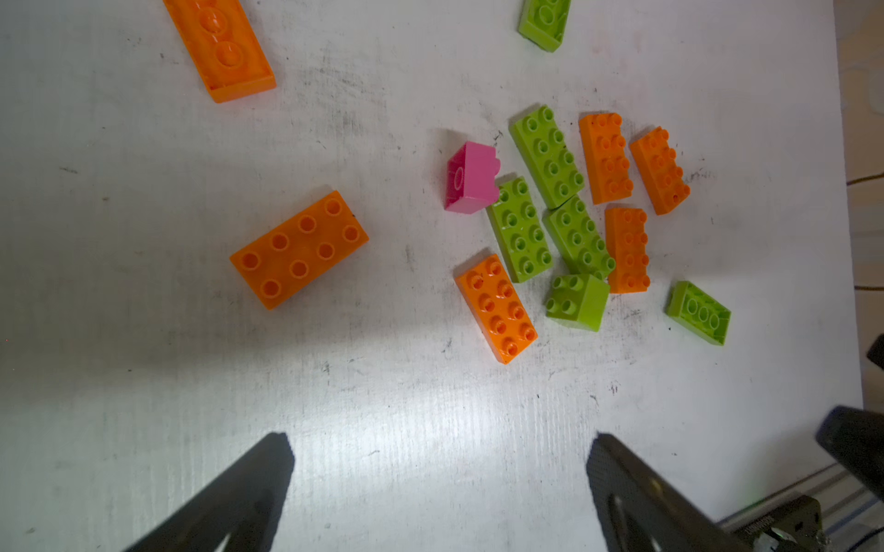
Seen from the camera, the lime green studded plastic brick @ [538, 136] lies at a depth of 21.7cm.
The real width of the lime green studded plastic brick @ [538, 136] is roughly 3.3cm.
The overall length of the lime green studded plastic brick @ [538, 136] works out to 6.1cm.
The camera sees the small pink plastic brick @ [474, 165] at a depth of 17.6cm.
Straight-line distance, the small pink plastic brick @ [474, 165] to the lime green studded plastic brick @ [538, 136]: 7.3cm.
